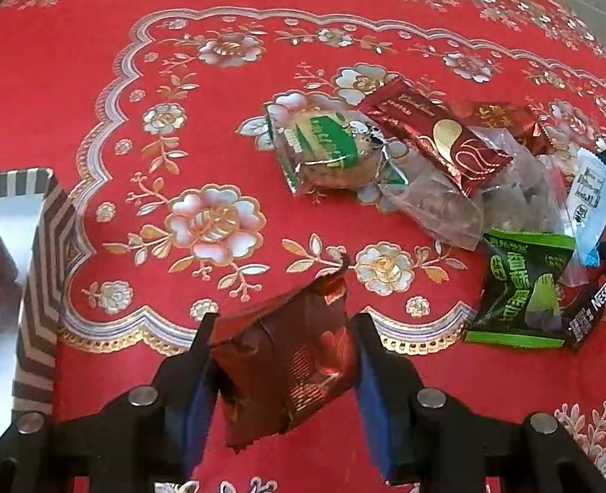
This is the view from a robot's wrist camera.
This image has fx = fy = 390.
### Distance of the red coffee packet at pixel (440, 140) from the lens, in cm? Format: JSON
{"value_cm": 17.4}

### For the green-labelled cookie bag at pixel (327, 153) and the dark red foil snack packet at pixel (290, 367), how much farther from the camera is the first, in cm? Format: JSON
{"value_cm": 8.9}

### What's the distance from my viewpoint to the flowered red tablecloth at pixel (164, 78), in cm? Format: JSON
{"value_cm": 23.3}

